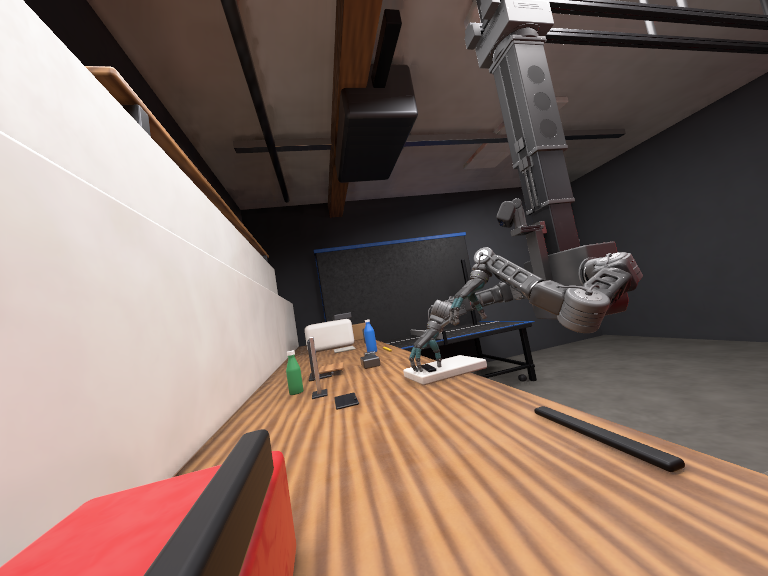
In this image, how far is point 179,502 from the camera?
0.285 metres

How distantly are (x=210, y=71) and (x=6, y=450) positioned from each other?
271.6 centimetres

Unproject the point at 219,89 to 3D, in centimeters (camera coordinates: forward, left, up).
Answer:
(231.7, 133.1, 160.7)

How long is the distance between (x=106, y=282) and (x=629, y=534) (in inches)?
32.97

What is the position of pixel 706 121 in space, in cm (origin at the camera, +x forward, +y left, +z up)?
(391.0, -440.6, 227.5)

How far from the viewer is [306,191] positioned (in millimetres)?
4357

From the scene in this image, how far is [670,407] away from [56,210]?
12.343 feet

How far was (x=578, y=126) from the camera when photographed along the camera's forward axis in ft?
12.597

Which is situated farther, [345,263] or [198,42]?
[345,263]

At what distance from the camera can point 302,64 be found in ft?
7.291

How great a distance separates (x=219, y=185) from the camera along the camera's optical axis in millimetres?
3625

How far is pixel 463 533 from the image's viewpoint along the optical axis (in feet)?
1.144

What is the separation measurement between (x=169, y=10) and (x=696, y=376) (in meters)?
5.404

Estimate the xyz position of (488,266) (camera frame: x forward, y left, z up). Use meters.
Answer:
(0.981, -0.358, 0.074)

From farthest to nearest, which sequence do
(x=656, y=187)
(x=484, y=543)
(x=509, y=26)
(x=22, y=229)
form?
1. (x=656, y=187)
2. (x=509, y=26)
3. (x=22, y=229)
4. (x=484, y=543)

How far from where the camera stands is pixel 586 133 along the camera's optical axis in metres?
3.868

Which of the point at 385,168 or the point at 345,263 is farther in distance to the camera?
the point at 345,263

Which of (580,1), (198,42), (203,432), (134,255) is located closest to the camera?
(134,255)

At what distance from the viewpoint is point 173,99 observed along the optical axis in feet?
7.663

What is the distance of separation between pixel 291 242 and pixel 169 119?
7.826 ft

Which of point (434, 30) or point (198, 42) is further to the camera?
point (434, 30)

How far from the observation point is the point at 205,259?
1003 mm

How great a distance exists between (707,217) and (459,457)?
5.816 m
